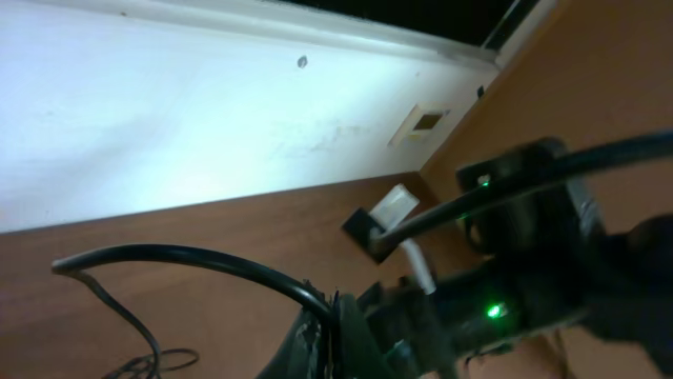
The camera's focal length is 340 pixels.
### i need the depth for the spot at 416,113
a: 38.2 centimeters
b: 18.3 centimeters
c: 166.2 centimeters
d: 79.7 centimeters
d

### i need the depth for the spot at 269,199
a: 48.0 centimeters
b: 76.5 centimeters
b

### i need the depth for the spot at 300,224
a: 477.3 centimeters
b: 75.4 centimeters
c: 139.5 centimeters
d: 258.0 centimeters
b

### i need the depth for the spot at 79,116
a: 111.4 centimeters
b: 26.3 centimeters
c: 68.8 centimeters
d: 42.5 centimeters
d

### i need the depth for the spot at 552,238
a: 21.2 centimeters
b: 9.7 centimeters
a

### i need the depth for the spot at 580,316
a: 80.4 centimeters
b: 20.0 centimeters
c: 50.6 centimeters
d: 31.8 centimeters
b

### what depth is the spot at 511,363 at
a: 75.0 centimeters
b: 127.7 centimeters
a

